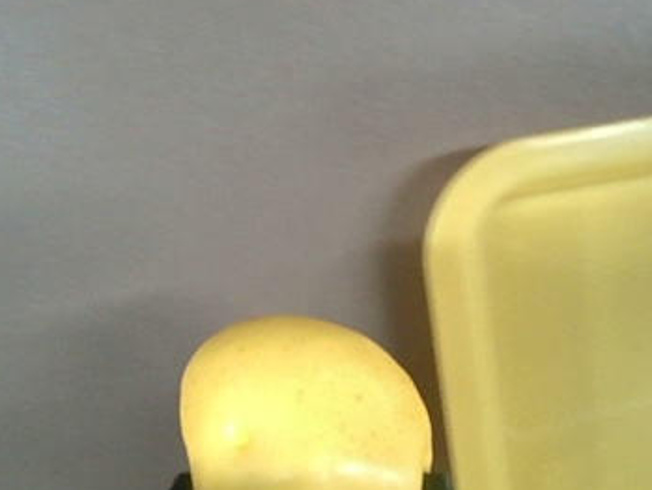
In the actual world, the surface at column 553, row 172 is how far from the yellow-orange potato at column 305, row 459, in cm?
13.4
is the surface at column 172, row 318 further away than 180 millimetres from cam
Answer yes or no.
Yes.
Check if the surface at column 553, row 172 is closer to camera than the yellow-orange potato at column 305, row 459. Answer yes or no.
No.
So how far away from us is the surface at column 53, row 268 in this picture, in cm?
23.3
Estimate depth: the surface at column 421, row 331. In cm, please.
24.6
